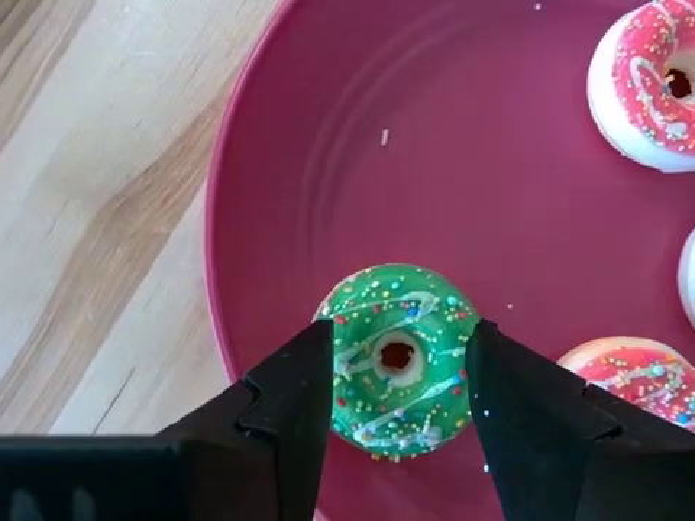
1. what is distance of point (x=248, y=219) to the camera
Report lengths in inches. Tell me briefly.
Depth: 5 inches.
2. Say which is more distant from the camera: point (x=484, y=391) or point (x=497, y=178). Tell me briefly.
That would be point (x=497, y=178).
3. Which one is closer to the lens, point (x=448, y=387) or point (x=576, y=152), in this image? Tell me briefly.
Should be point (x=448, y=387).
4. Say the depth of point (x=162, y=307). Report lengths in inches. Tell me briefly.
Maybe 5 inches.
